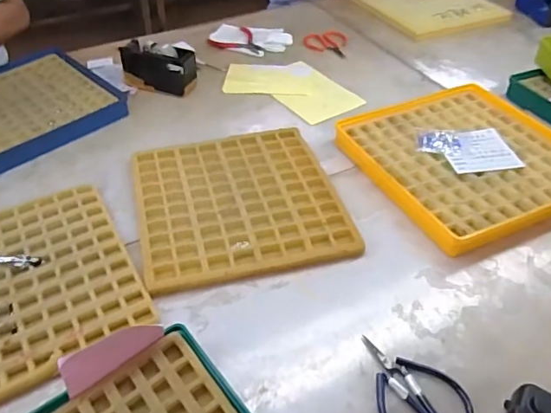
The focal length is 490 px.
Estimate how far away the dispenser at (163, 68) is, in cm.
88.8
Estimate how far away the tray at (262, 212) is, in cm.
65.5
